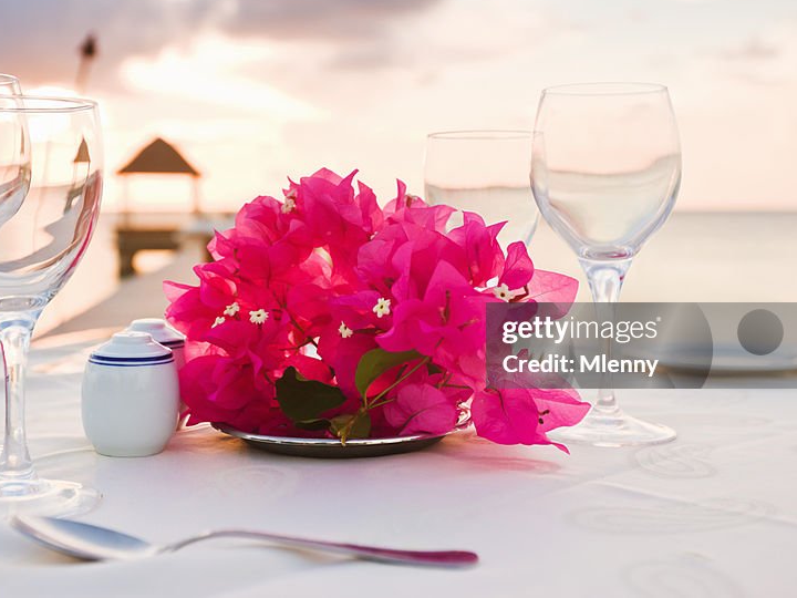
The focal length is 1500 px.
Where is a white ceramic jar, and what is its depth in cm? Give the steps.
Position in the image: (130, 397)
Edge pixels: (126, 455), (134, 332)
Apparent size = √((134 - 126)² + (455 - 332)²) = 123 px
Physical size ≈ 6.6 cm
Depth = focal length × physical size / apparent size = 1500 × 6.6 / 123 = 80.5 cm
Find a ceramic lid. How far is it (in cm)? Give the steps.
Position in the image: (131, 350)
Edge pixels: (92, 352), (169, 350)
Apparent size = √((169 - 92)² + (352 - 350)²) = 77 px
Physical size ≈ 4.2 cm
Depth = focal length × physical size / apparent size = 1500 × 4.2 / 77 = 81.8 cm
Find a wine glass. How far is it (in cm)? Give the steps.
Position in the image: (10, 253)
Edge pixels: (10, 99), (17, 511)
Apparent size = √((17 - 10)² + (511 - 99)²) = 412 px
Physical size ≈ 19.4 cm
Depth = focal length × physical size / apparent size = 1500 × 19.4 / 412 = 70.6 cm
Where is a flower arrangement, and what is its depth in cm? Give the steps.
Position in the image: (359, 319)
Edge pixels: (168, 299), (586, 404)
Apparent size = √((586 - 168)² + (404 - 299)²) = 431 px
Physical size ≈ 23.2 cm
Depth = focal length × physical size / apparent size = 1500 × 23.2 / 431 = 80.7 cm
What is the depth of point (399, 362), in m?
0.77
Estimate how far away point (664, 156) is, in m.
0.88
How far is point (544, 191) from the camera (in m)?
0.87
